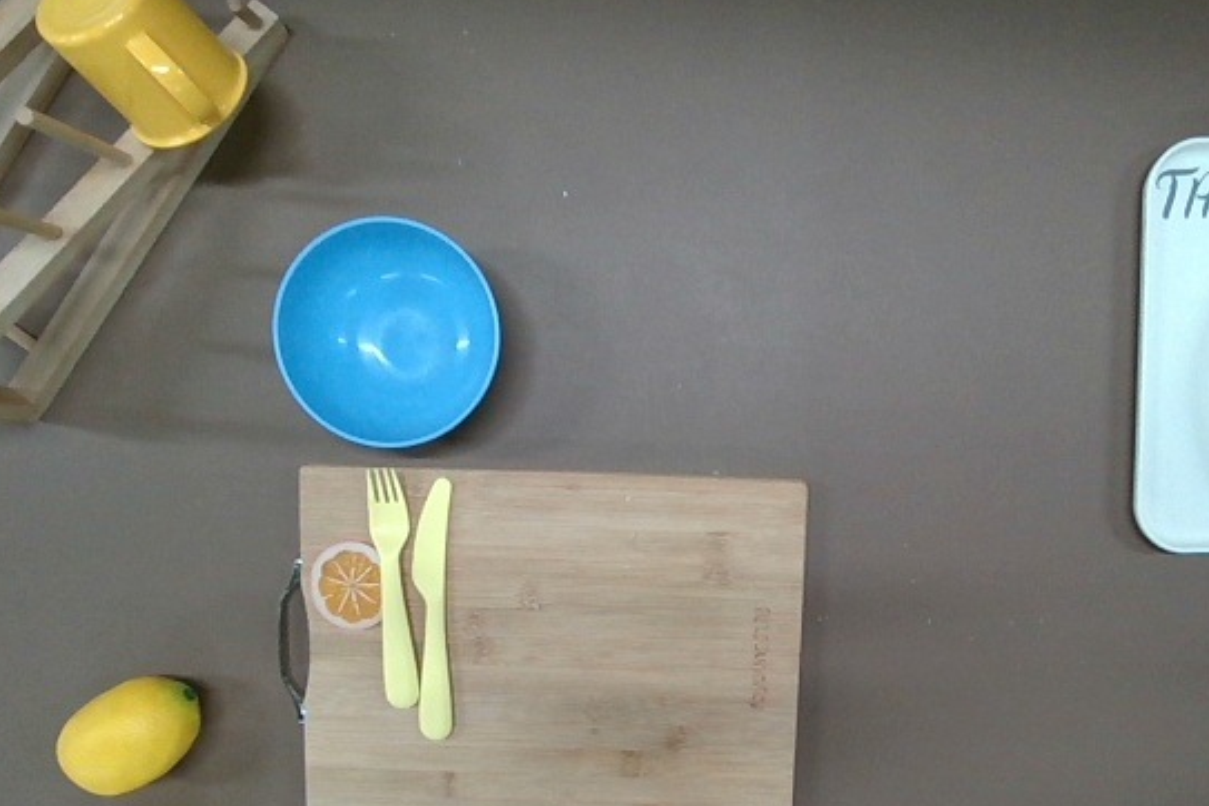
[request] Compared to 7.3 centimetres, is the orange near [346, 597] wider? Write 1 for yes and 0 for no.
[reply] 0
[request] Find the true width of the blue bowl. Reply in plain English.
[reply] My estimate is 13 centimetres.
[request] The yellow knife near [430, 546] and the orange near [346, 597]: distance? Reply in plain English.
[reply] Close to 7 centimetres.
